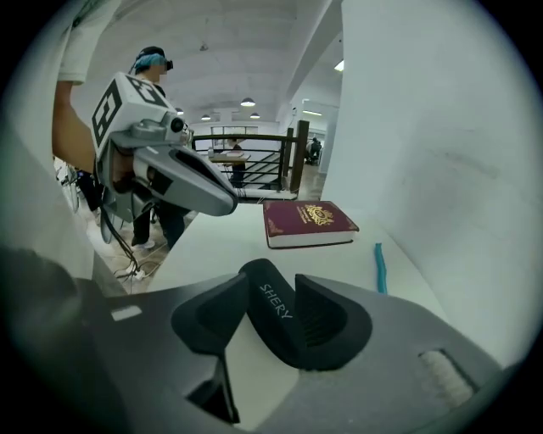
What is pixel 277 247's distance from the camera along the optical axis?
0.895 ft

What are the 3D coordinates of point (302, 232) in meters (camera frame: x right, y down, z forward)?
(0.060, 0.036, 0.255)

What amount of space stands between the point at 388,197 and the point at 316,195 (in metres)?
2.218

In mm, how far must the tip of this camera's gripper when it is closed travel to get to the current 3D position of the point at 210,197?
83

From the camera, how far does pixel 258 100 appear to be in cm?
405.4

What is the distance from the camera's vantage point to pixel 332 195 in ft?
2.426

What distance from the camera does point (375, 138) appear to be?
0.369m

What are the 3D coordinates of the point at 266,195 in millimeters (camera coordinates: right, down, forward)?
(-93, -310, 2015)

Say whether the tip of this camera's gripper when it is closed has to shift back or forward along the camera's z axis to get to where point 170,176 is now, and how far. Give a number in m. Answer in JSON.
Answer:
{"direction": "back", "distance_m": 0.018}

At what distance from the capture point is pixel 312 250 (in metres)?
0.272

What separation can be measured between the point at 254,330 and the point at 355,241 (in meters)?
0.307

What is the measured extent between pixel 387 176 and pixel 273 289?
0.486m

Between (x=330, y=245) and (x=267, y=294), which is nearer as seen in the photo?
(x=267, y=294)

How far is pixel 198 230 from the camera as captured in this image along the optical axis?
298 millimetres

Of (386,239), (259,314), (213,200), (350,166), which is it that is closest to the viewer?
(213,200)

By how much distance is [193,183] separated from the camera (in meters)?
0.096

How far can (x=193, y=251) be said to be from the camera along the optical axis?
0.242m

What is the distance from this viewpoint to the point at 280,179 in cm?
195.8

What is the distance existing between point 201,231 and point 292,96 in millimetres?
4056

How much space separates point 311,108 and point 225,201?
15.621ft

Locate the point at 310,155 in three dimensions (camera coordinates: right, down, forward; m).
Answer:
(1.555, -2.471, 4.932)

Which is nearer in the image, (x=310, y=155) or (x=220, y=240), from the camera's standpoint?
(x=220, y=240)

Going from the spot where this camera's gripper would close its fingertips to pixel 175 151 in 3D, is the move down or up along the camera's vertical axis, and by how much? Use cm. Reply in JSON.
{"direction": "up", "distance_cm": 12.5}

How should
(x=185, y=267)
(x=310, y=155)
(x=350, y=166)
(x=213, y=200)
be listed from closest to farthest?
(x=213, y=200), (x=185, y=267), (x=350, y=166), (x=310, y=155)

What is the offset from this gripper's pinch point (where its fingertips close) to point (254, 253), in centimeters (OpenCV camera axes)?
(-3.1, 2.7, 14.8)

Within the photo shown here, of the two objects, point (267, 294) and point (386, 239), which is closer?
point (267, 294)

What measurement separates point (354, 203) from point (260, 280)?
55.6cm
